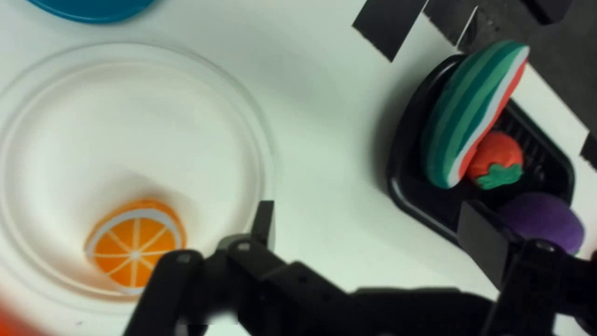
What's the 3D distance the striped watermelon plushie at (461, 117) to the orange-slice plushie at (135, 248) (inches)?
The distance of the striped watermelon plushie at (461, 117) from the orange-slice plushie at (135, 248) is about 10 inches.
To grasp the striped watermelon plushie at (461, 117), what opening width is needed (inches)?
The width of the striped watermelon plushie at (461, 117) is 2 inches.
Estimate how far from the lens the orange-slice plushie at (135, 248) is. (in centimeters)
The estimated depth of the orange-slice plushie at (135, 248) from the camera is 20 centimeters.
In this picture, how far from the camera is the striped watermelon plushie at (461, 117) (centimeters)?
The striped watermelon plushie at (461, 117) lies at roughly 27 centimeters from the camera.
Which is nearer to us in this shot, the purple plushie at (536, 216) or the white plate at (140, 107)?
When the purple plushie at (536, 216) and the white plate at (140, 107) are compared by distance to the camera, the closer is the white plate.
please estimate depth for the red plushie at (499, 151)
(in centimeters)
The red plushie at (499, 151) has a depth from the camera of 32 centimeters.
